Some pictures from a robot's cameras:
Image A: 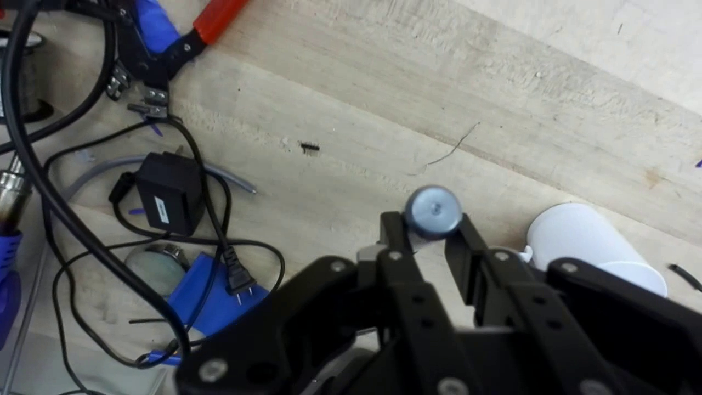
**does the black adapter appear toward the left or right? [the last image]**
left

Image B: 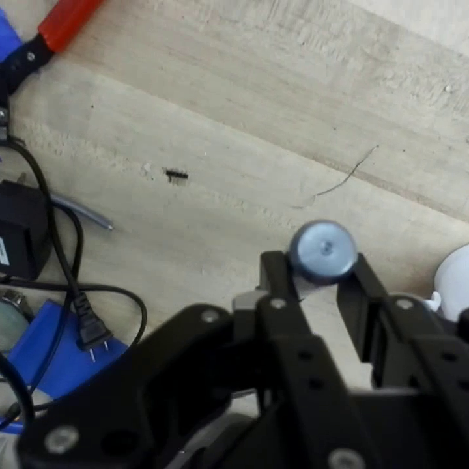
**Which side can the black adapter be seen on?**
left

